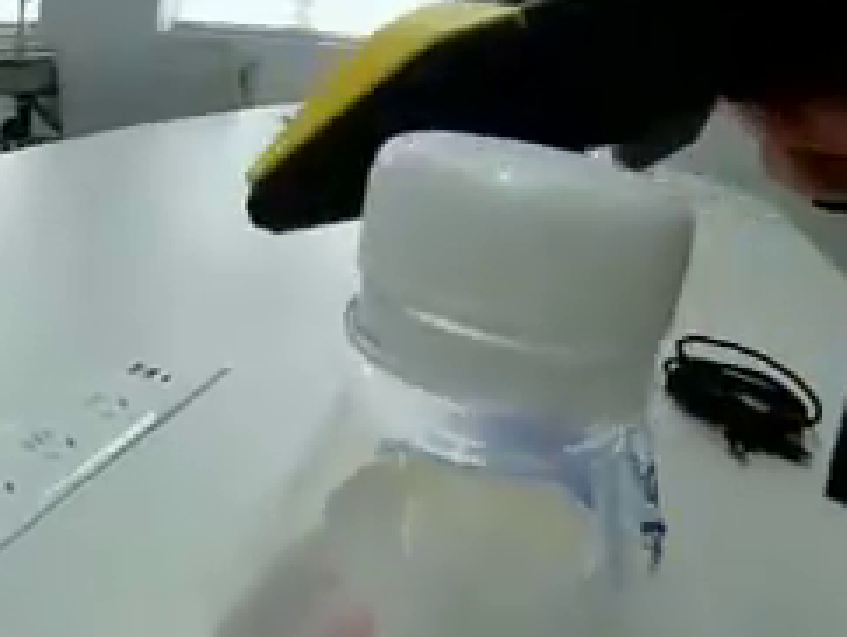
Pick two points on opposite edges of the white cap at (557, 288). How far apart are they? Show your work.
Real size ~ 3.0 cm
Edges: (358, 237), (670, 317)
Apparent size = sqrt((670 - 358)**2 + (317 - 237)**2) = 322 px
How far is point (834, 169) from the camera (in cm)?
14.5
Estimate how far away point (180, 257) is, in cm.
55.7
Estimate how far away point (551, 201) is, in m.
0.057
